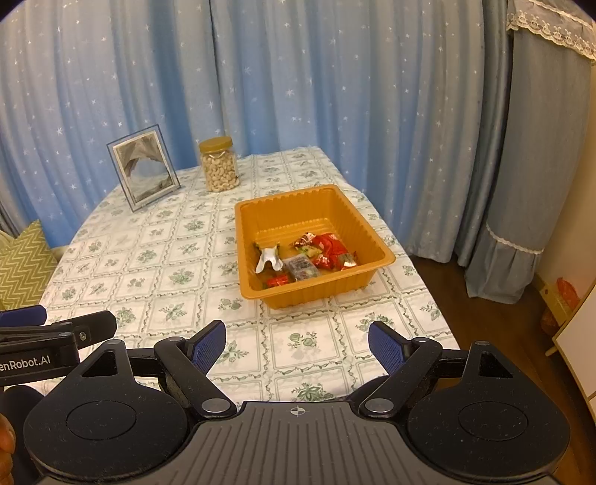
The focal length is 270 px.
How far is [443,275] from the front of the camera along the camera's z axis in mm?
1420

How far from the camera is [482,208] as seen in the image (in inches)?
45.89

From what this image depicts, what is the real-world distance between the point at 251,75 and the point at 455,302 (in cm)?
139.7

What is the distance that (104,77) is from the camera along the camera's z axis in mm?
671

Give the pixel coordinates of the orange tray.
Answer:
[317, 291]

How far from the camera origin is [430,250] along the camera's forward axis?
4.783 ft

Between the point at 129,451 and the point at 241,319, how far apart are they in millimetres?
364

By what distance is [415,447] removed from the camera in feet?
0.139

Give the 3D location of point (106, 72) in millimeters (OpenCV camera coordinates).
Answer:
(-691, -673, 661)

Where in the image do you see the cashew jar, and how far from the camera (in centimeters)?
(219, 164), 69.1 centimeters

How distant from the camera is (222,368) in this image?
0.331 meters

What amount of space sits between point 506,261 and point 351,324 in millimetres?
1177

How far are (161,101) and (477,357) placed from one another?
43.64 inches

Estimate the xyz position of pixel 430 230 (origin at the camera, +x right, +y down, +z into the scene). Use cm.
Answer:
(72.7, -15.2, 139.4)

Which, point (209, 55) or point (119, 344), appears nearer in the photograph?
point (119, 344)

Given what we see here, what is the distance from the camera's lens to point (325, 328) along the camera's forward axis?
1.204 ft

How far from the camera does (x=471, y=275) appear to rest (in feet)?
4.263

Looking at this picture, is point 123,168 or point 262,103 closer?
point 123,168
